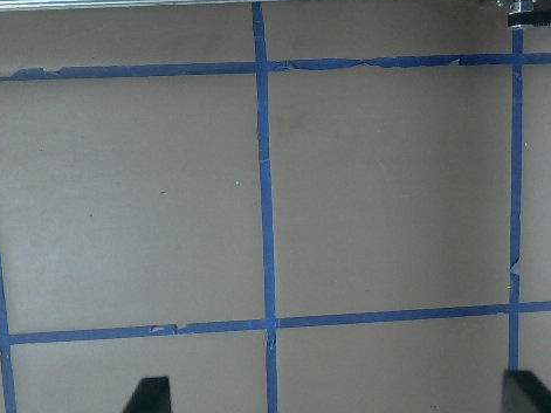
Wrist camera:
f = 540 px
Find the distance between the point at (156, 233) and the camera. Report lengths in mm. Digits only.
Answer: 504
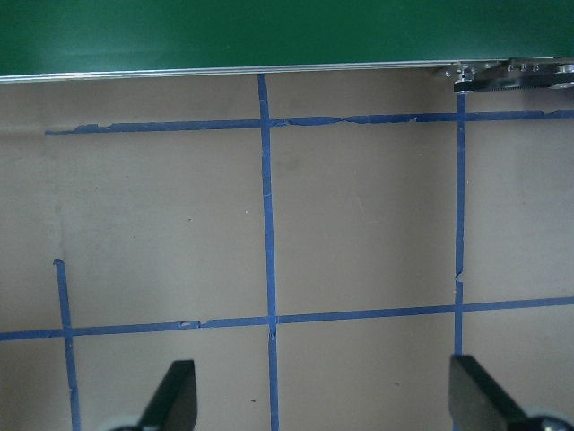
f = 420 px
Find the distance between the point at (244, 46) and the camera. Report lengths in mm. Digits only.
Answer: 408
